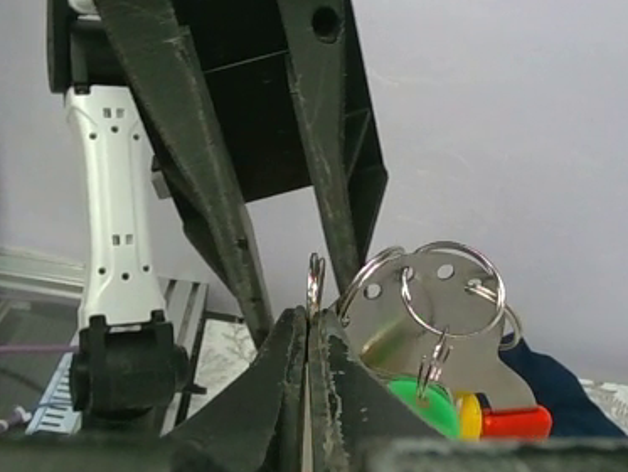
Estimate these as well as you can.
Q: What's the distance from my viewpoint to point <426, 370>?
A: Point <426, 370> sits about 7 in away.
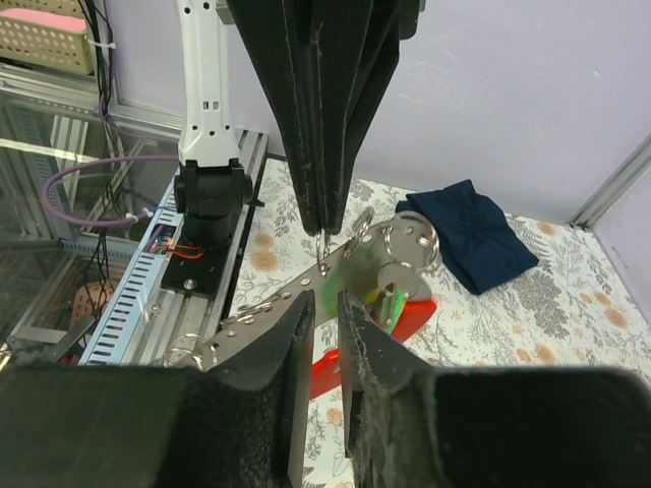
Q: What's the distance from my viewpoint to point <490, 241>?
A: Point <490, 241> sits about 26 in away.
